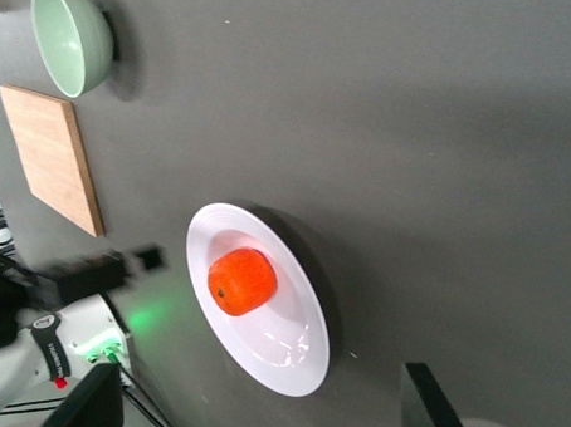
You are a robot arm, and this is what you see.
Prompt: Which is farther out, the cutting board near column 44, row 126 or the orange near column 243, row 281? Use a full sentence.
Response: Checking the cutting board near column 44, row 126 against the orange near column 243, row 281, the farther from the camera turns out to be the cutting board.

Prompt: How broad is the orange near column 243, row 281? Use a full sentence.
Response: The estimated width of the orange near column 243, row 281 is 2.6 inches.

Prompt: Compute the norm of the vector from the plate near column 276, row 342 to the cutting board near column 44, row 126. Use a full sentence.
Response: distance from the plate near column 276, row 342 to the cutting board near column 44, row 126 is roughly 23.6 inches

